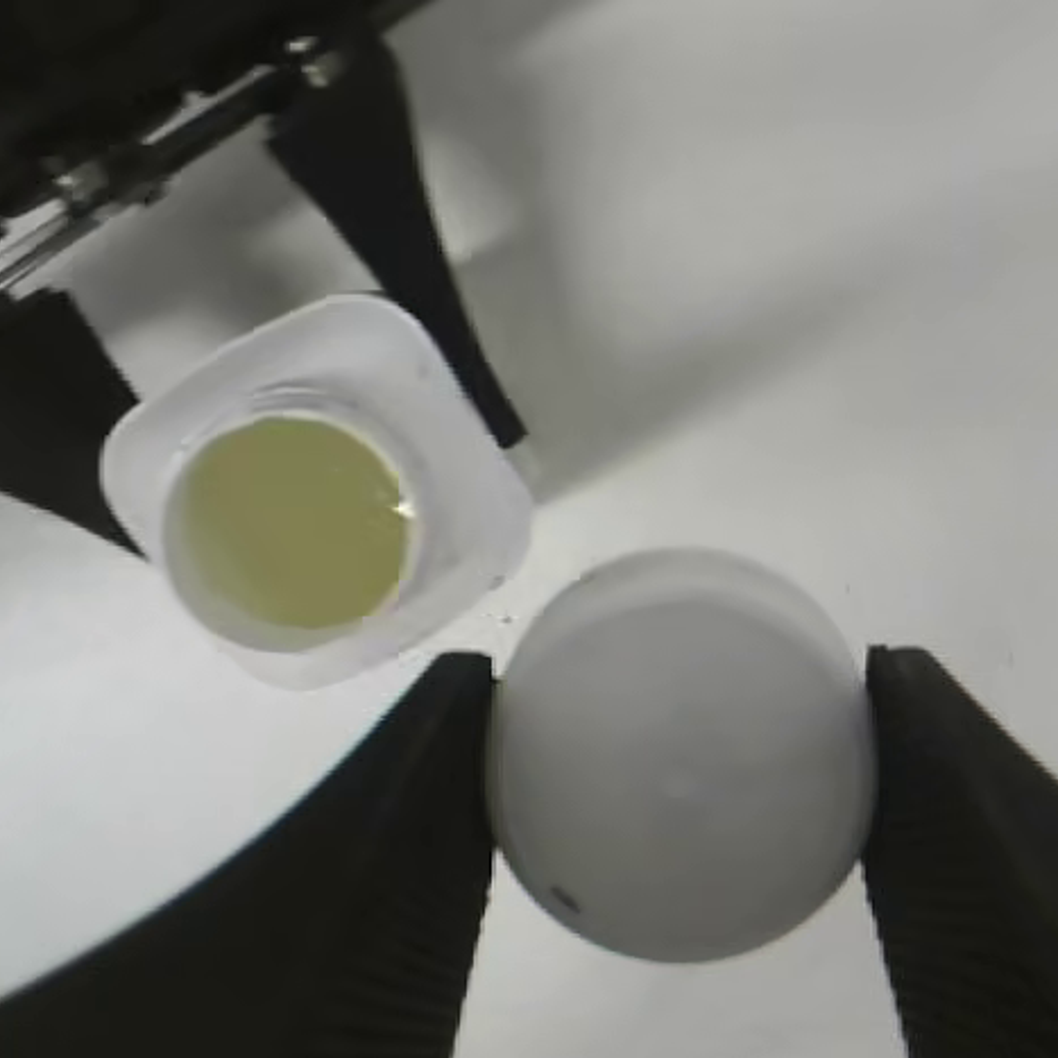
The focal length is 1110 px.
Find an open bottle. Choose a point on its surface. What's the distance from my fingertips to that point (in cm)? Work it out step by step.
Where the fingertips would meet: pixel (683, 735), depth ≈ 12.1 cm
Open bottle: pixel (313, 519), depth ≈ 16.0 cm
Forward = object depth - fingertip depth = 16.0 - 12.1 = 3.9 cm
Right of the fingertips ≈ -5.3 cm
Down from the fingertips ≈ -2.3 cm
Total distance = √(forward² + right² + down²) = √(3.9² + (-5.3)² + (-2.3)²) = 7.0 cm
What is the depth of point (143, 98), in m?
0.169
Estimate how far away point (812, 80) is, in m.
0.269
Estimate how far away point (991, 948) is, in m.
0.079
